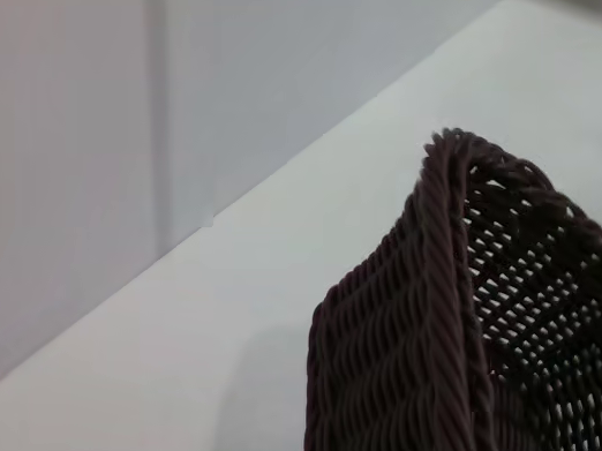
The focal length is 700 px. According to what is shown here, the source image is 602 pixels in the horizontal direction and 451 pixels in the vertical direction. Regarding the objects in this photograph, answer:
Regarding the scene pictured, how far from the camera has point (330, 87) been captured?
2.075 ft

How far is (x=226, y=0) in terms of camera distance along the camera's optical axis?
459 mm

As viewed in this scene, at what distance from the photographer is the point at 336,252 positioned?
0.563m

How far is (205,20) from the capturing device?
17.78 inches

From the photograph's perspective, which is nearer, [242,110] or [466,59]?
[242,110]

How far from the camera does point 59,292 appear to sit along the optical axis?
0.474 m

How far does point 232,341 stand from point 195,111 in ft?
0.541

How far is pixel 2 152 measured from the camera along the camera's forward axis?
374mm

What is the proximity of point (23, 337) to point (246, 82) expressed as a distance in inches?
9.39

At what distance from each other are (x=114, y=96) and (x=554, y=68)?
535mm

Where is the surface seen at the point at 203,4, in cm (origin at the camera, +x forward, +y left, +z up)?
(44.3, 6.2, 14.1)

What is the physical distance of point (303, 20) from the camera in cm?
54.5

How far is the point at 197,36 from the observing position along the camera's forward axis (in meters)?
0.453

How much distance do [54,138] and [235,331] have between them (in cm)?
18.8

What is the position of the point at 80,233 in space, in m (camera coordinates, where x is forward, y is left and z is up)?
(0.459, 0.145, -0.005)

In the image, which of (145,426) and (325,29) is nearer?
(145,426)

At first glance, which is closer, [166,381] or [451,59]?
[166,381]
